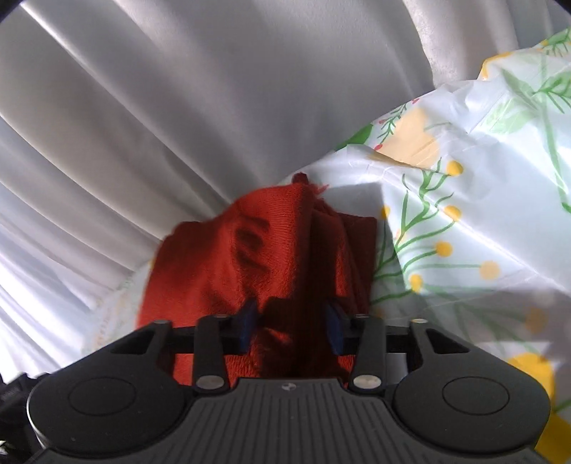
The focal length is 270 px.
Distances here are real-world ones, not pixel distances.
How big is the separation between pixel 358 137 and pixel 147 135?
288 millimetres

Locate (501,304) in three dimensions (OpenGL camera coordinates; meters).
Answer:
(0.114, -0.033, -0.107)

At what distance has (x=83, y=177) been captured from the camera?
30.4cm

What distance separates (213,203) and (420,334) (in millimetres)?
403

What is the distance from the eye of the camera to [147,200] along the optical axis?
384mm

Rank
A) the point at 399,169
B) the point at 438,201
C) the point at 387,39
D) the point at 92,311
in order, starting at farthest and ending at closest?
the point at 92,311 → the point at 387,39 → the point at 399,169 → the point at 438,201

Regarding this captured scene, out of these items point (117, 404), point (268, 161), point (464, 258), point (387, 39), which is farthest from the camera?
point (268, 161)

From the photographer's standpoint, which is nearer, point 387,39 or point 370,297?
point 370,297

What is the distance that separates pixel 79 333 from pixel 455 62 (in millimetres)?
1182

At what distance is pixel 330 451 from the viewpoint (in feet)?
0.123

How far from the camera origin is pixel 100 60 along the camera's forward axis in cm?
20.6

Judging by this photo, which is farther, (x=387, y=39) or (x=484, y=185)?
(x=387, y=39)

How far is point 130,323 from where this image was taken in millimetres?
423

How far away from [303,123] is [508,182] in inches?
10.13

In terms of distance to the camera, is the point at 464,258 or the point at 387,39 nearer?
the point at 464,258

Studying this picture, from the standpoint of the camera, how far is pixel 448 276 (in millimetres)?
136

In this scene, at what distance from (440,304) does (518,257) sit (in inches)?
2.20

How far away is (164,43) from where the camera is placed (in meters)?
0.214

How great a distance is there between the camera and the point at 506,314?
10.2 cm

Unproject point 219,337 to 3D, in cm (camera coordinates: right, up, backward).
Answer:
(-2.3, -3.1, -8.1)

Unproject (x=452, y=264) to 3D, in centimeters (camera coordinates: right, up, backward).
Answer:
(9.7, -1.3, -13.7)

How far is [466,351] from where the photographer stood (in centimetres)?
6.3

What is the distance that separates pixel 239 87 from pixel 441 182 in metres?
0.248
